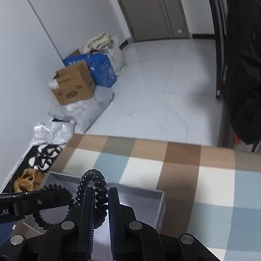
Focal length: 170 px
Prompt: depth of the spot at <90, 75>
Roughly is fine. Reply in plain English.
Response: Relative to the camera, the spot at <90, 75> sits at a depth of 113 centimeters.

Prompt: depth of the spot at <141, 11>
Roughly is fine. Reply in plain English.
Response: Relative to the camera, the spot at <141, 11> sits at a depth of 188 centimeters.

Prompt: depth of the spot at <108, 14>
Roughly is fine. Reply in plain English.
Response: Relative to the camera, the spot at <108, 14> sits at a depth of 179 centimeters.

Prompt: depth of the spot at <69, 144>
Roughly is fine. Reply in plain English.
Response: Relative to the camera, the spot at <69, 144> sits at a depth of 37 centimeters.

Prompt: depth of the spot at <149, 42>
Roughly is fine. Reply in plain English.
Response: Relative to the camera, the spot at <149, 42> sits at a depth of 212 centimeters.

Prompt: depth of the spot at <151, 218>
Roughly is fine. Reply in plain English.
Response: Relative to the camera, the spot at <151, 218> sits at a depth of 20 centimeters.

